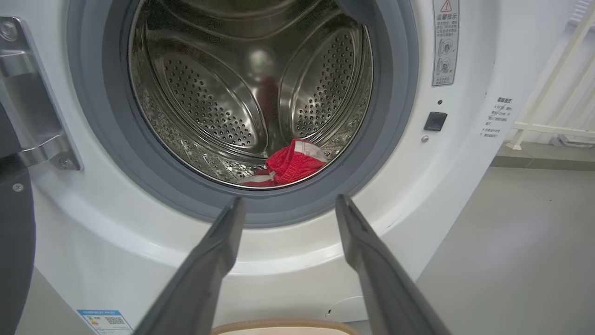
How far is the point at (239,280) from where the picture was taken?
approximately 384 millimetres
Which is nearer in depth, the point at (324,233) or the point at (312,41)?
the point at (324,233)
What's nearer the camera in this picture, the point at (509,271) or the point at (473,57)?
the point at (473,57)
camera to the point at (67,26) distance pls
approximately 165 millimetres
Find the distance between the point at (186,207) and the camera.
approximately 285 millimetres
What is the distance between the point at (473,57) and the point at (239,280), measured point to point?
approximately 437 millimetres
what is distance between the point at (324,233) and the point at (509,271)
approximately 784 millimetres
